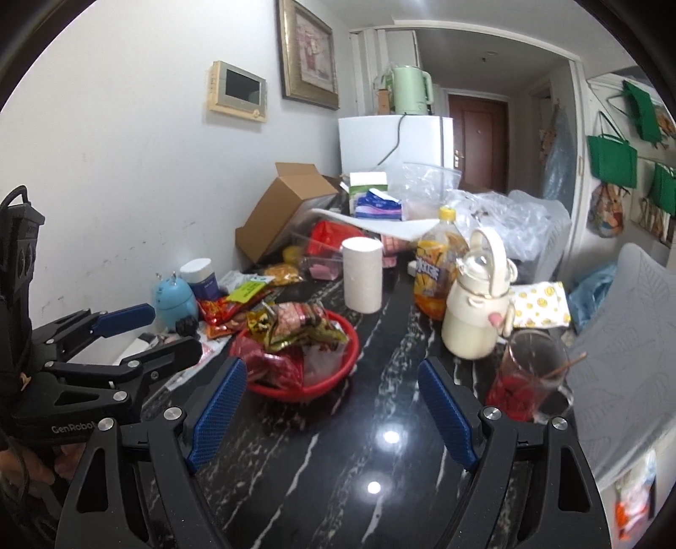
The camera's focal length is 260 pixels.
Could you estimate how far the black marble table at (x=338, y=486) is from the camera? 22.1 centimetres
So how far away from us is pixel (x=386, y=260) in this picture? 68.3 centimetres
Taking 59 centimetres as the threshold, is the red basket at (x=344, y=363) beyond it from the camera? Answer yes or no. no
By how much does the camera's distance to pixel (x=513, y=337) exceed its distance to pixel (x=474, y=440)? 18.1 centimetres
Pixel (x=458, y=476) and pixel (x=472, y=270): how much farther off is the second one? 10.2 centimetres
